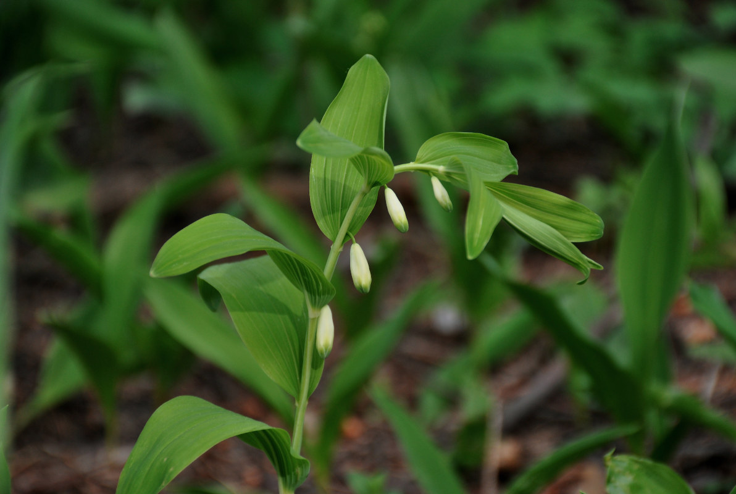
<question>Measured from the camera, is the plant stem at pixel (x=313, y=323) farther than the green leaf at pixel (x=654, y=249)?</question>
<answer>No.</answer>
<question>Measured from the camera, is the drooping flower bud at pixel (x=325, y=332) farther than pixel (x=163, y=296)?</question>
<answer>No.</answer>
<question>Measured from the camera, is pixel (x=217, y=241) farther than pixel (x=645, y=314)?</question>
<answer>No.</answer>
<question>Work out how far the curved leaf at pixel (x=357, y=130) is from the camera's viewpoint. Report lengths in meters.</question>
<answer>0.286 m.</answer>
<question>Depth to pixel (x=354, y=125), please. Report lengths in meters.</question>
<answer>0.286 m.</answer>
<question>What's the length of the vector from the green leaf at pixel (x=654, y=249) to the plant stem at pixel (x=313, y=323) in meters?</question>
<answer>0.206 m.</answer>
